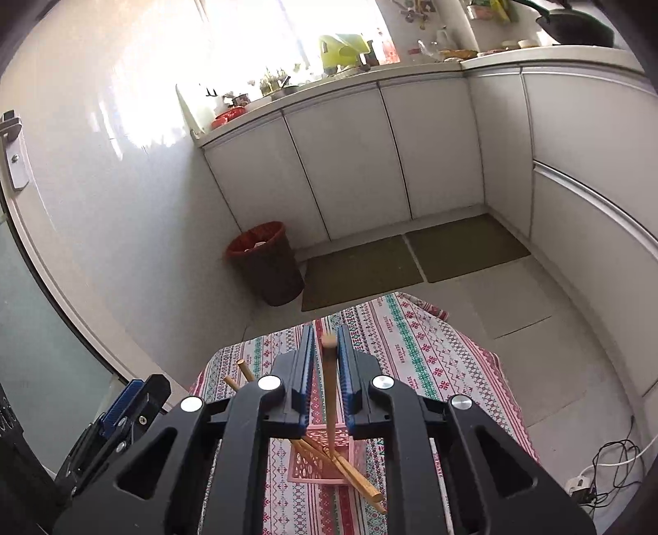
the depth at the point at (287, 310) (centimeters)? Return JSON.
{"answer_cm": 103.5}

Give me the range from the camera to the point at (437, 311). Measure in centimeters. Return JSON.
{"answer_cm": 53.3}

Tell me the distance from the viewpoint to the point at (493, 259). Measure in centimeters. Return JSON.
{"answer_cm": 84.9}

